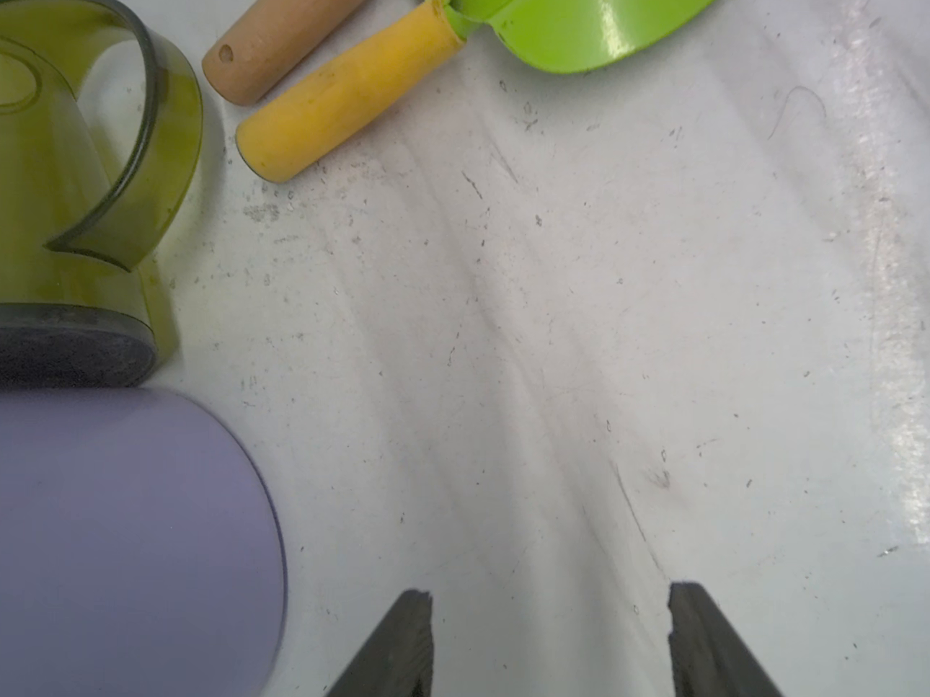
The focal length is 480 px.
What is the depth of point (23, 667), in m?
0.12
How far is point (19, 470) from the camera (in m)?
0.14
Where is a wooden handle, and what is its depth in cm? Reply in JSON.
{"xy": [304, 123], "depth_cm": 17.6}
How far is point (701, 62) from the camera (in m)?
0.17
